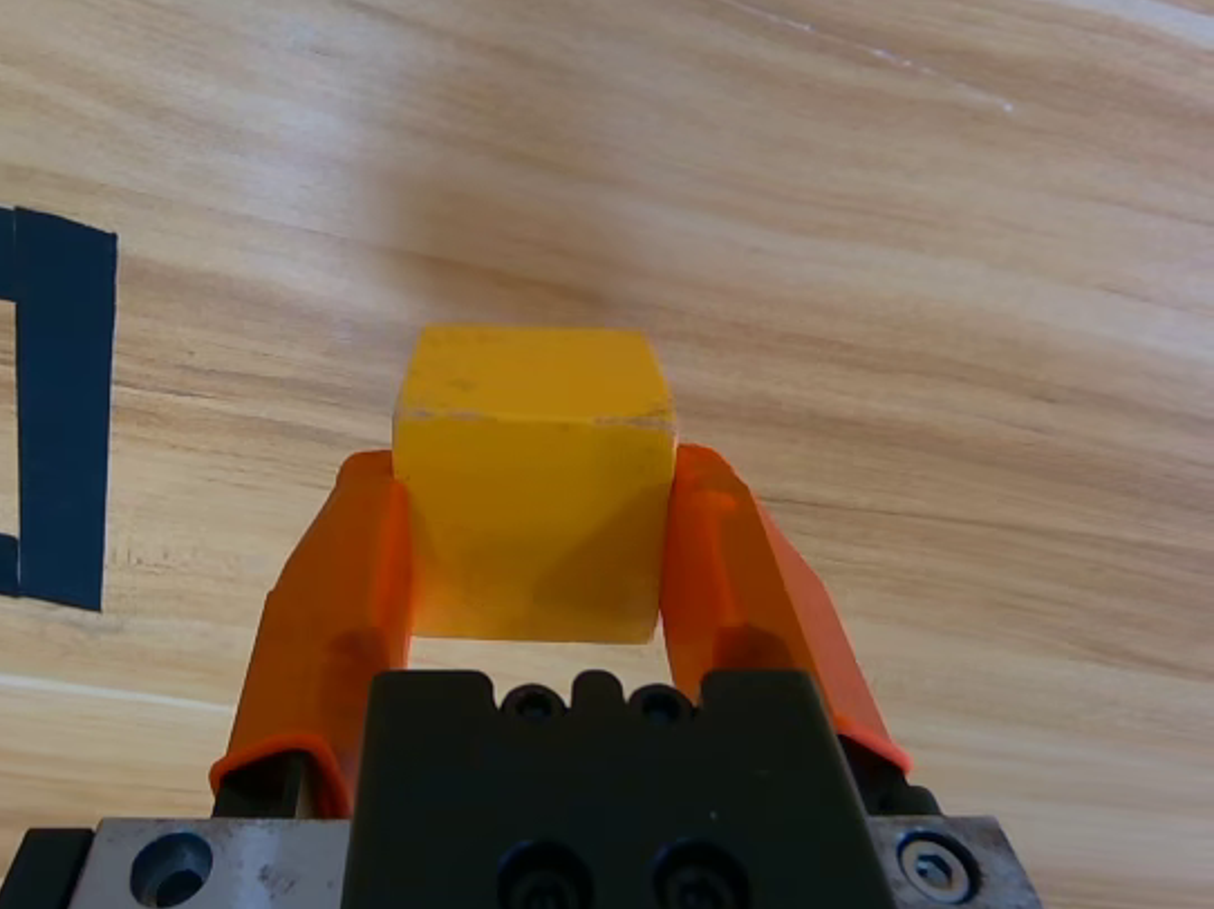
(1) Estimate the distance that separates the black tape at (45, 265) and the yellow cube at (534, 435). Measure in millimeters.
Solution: My estimate is 116 mm.
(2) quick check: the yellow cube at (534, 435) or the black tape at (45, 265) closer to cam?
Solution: The yellow cube is the nearer one.
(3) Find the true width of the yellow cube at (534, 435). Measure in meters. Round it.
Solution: roughly 0.04 m
